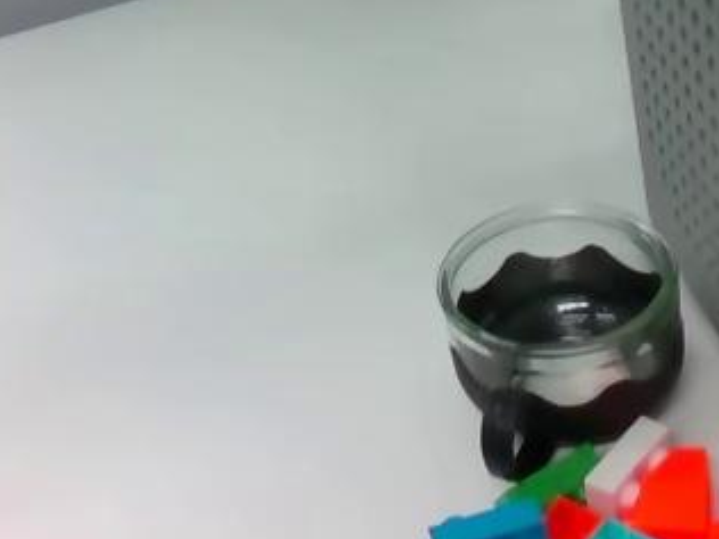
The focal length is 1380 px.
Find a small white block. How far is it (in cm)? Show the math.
Position in the image: (624, 465)
Opposite edges: (593, 508), (659, 426)
Size in the image = √((659 - 593)² + (508 - 426)²) = 105 px
Physical size ≈ 3.3 cm
Depth = focal length × physical size / size in the image = 1380 × 3.3 / 105 = 43.4 cm
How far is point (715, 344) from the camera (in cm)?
46.1
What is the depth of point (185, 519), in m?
0.45
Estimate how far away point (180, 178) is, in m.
0.62
